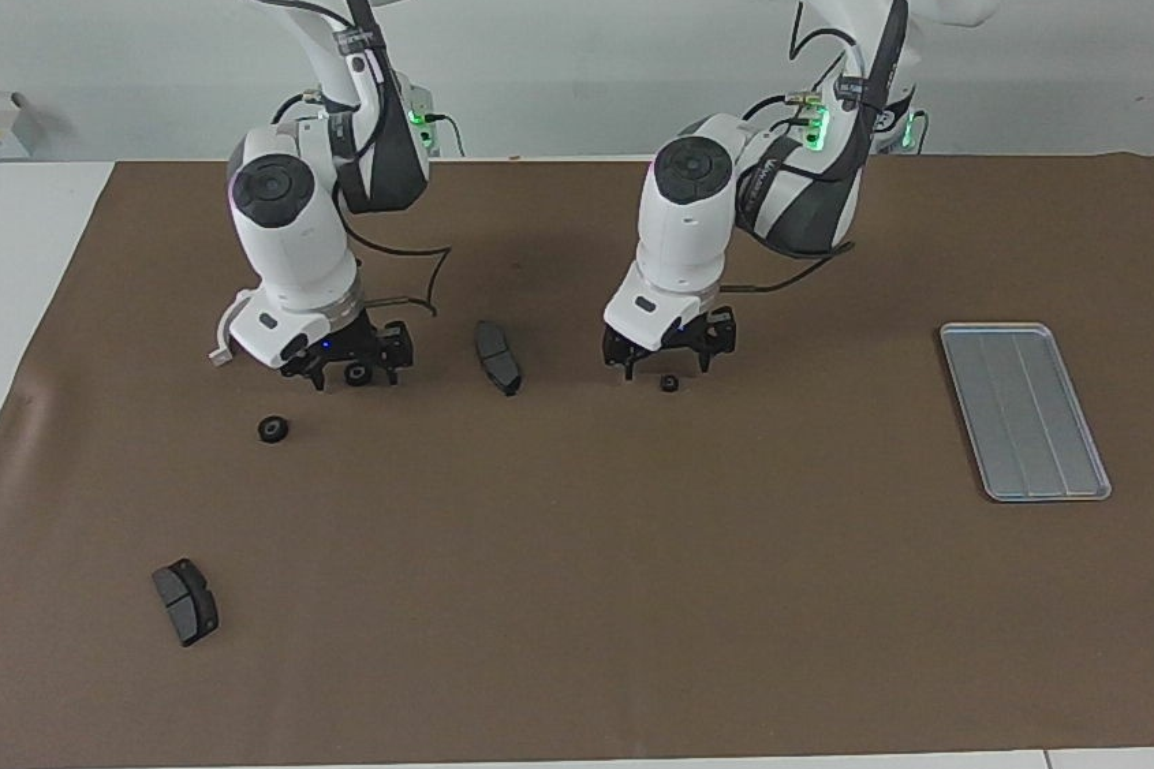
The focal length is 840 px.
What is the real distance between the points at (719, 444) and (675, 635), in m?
0.224
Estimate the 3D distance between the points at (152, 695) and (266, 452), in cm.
26.2
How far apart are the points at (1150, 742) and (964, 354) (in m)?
0.443
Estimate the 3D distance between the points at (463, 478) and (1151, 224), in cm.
100.7
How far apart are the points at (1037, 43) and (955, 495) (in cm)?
135.1
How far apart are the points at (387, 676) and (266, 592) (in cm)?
15.9
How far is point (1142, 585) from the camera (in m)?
0.886
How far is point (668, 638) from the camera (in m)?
0.843
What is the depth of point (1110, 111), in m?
2.044
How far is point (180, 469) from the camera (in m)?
0.942
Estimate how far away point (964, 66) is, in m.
1.923
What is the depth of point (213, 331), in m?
1.038
